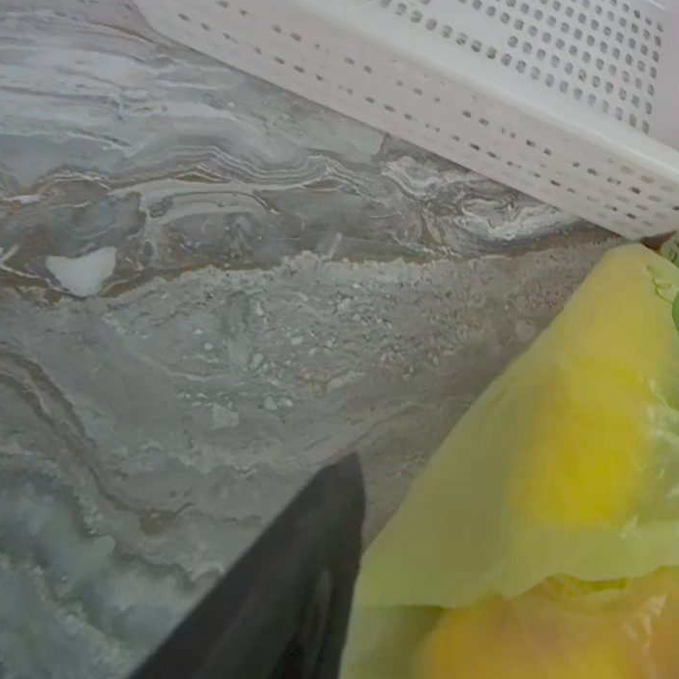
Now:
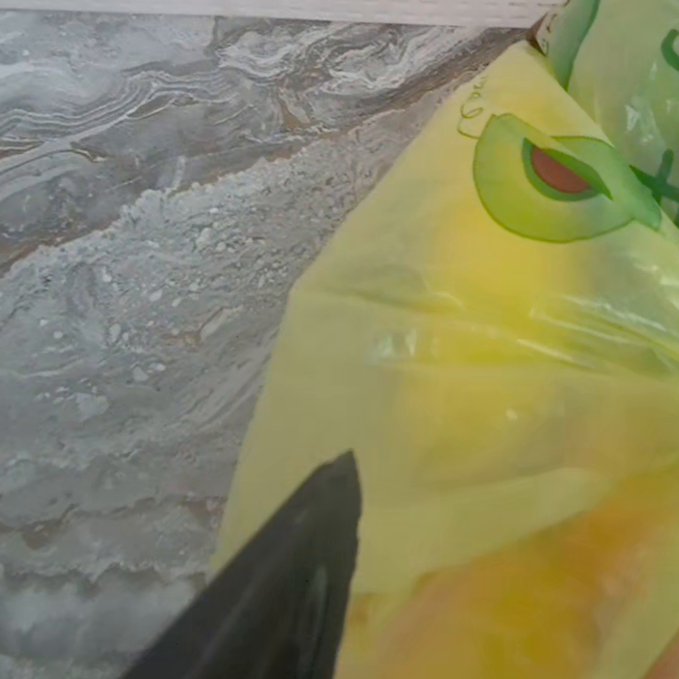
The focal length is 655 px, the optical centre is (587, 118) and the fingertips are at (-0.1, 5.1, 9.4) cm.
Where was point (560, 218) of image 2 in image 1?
out of view
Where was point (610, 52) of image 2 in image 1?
out of view
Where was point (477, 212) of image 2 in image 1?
out of view
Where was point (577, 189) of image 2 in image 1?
out of view
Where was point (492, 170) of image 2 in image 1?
out of view
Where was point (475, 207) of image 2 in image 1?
[678, 345]
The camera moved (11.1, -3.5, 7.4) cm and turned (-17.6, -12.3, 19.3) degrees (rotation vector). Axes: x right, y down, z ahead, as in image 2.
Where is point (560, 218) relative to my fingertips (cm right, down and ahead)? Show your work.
In image 1: out of view, so can't triangulate
Depth by eye ≈ 13.8 cm
Right of the camera = (x - centre x) · depth / focal length = (560 - 587) · 13.8 / 655 = -0.6 cm
Down from the camera = (y - centre y) · depth / focal length = (218 - 118) · 13.8 / 655 = 2.1 cm
From the fingertips = (right, down, depth) - fingertips = (-0.6, 2.1, 13.8) - (-0.1, 5.1, 9.4) = (-0.5, -3.0, 4.4) cm
Would the fingertips close on that exact spot? no
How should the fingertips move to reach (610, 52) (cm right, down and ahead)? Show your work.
In image 1: out of view, so can't triangulate
Depth by eye ≈ 16.3 cm
Right of the camera = (x - centre x) · depth / focal length = (610 - 587) · 16.3 / 655 = 0.6 cm
Down from the camera = (y - centre y) · depth / focal length = (52 - 118) · 16.3 / 655 = -1.6 cm
From the fingertips = (right, down, depth) - fingertips = (0.6, -1.6, 16.3) - (-0.1, 5.1, 9.4) = (0.7, -6.7, 6.9) cm
Would the fingertips close on that exact spot? no
